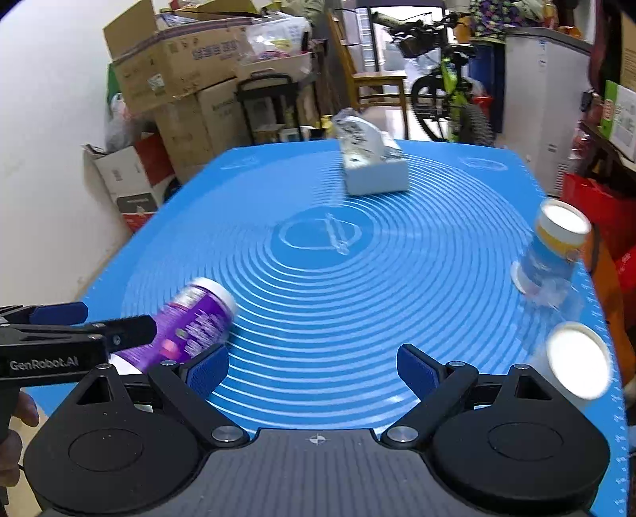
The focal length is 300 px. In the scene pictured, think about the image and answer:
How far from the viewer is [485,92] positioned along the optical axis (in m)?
1.460

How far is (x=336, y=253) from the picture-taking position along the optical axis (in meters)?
0.325

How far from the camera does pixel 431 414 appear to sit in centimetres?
6.3

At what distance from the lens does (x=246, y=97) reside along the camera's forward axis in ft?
2.428

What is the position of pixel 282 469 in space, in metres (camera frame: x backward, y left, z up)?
(-0.046, 0.007, -0.035)

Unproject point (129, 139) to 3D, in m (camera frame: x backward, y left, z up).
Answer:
(-0.856, 0.710, 0.522)

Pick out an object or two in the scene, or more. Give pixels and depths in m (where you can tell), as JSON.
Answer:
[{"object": "clear cup", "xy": [557, 294]}, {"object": "white cup", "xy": [576, 366]}, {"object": "upside-down blue-and-yellow cup", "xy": [553, 247], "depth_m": 0.195}, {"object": "bicycle", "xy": [449, 99], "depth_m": 0.832}]

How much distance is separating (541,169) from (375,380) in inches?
55.71

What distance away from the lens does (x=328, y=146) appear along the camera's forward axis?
573mm

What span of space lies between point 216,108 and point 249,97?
12.3 centimetres

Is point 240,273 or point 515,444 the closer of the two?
point 515,444

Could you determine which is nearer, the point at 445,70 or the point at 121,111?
the point at 121,111

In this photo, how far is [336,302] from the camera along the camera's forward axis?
27.6 centimetres

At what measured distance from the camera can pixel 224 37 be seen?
0.683 metres

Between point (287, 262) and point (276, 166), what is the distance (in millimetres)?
288

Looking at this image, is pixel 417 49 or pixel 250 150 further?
pixel 417 49

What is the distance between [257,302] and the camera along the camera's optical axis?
0.957 feet

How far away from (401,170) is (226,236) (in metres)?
0.255
